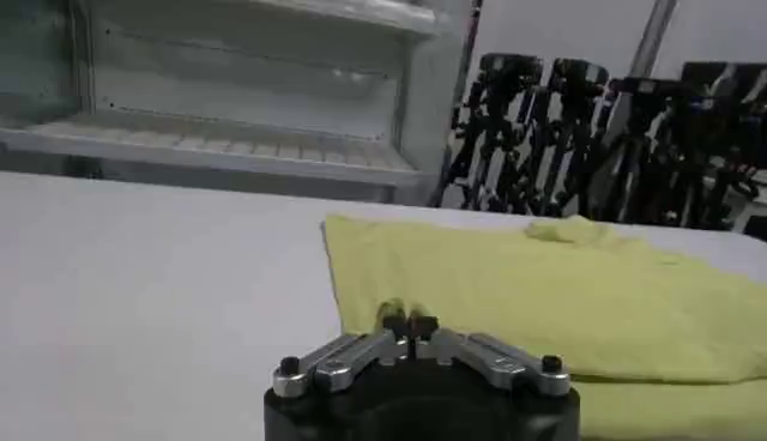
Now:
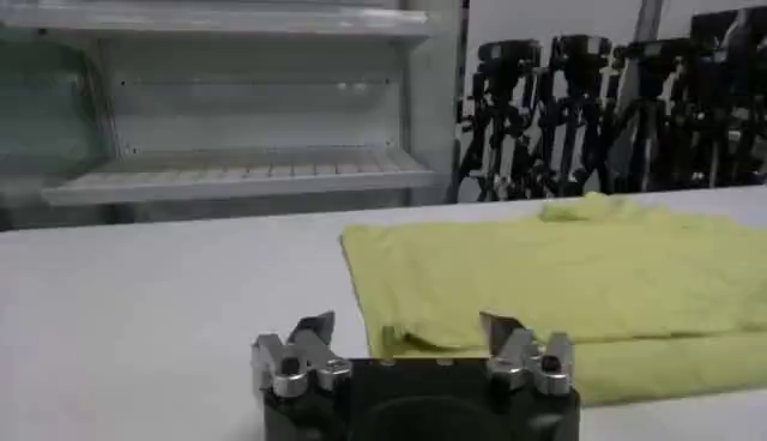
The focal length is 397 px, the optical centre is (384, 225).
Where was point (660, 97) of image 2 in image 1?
[647, 134]
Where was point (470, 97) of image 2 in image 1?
[466, 105]
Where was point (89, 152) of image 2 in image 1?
[60, 99]
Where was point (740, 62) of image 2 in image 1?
[723, 113]
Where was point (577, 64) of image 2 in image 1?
[573, 89]
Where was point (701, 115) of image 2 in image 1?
[682, 158]
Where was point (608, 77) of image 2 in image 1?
[600, 106]
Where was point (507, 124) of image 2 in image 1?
[500, 137]
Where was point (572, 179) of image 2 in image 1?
[553, 200]
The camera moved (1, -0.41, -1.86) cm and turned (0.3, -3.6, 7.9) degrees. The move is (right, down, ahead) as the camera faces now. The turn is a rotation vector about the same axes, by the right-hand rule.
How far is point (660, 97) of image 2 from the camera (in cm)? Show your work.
Match in image 1: (647, 134)
Lens distortion: small
Without the rotation = (647, 134) rotated by (-0.3, 3.6, -7.9) degrees = (668, 94)
Disparity in x = 668 − 660 = 8 px, too small to triangulate
Depth ≈ 132.5 cm
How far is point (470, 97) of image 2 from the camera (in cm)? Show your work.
Match in image 1: (466, 105)
Lens distortion: small
Without the rotation = (466, 105) rotated by (-0.3, 3.6, -7.9) degrees = (475, 94)
Disparity in x = 475 − 470 = 5 px, too small to triangulate
Depth ≈ 129.0 cm
